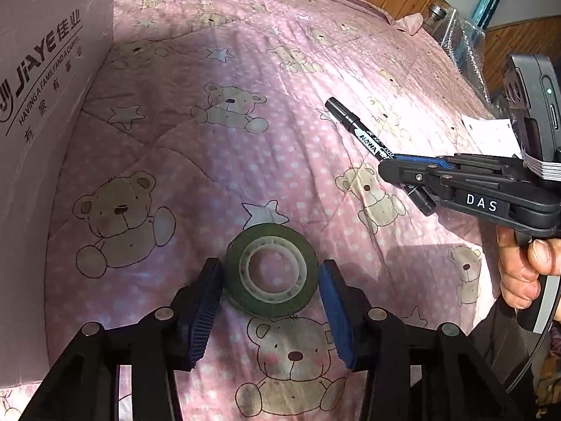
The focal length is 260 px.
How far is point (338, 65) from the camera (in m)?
0.299
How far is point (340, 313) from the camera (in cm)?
8.1
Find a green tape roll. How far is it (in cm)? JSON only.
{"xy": [278, 238], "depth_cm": 13.2}
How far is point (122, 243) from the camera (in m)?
0.115
